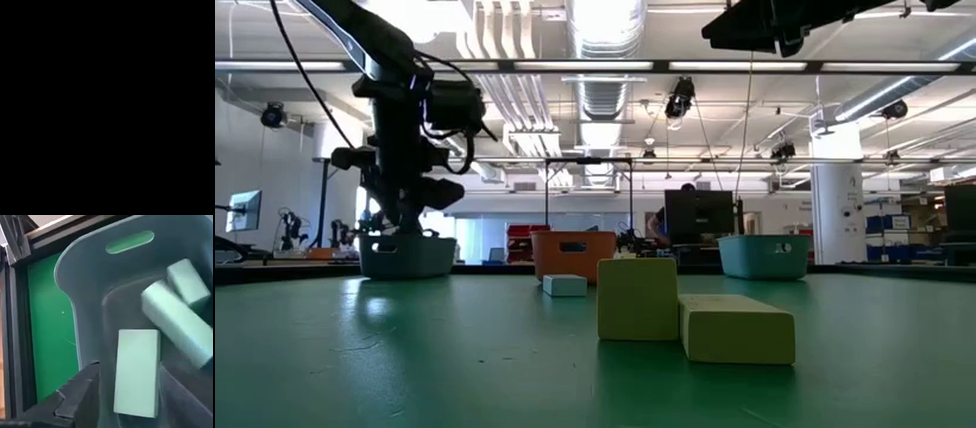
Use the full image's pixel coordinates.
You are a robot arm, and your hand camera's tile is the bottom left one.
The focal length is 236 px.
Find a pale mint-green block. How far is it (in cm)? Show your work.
Position in the image: (136, 371)
Edges: (135, 415), (139, 329)
Apparent size = √((139 − 135)² + (415 − 329)²) = 86 px
Actual size ≈ 5.7 cm
Depth = focal length × actual size ÷ apparent size = 236 × 5.7 ÷ 86 = 15.6 cm
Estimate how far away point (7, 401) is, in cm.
19.7
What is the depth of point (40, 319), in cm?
22.2
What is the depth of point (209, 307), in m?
0.16
